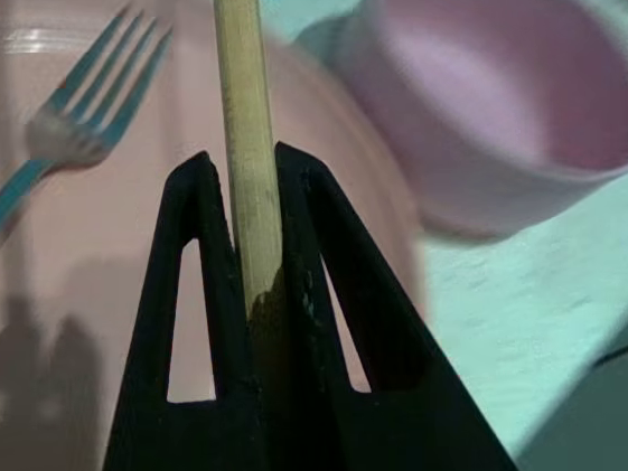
Find the depth of the surface at (124, 128). [inches] Leave out the unit.
Answer: 9.1
depth from camera for the surface at (36, 383)
[inches] Leave out the unit.
Answer: 7.2
From where this photo was taken, how far away is the surface at (55, 175)? [inches] Leave out the unit.
Answer: 8.4
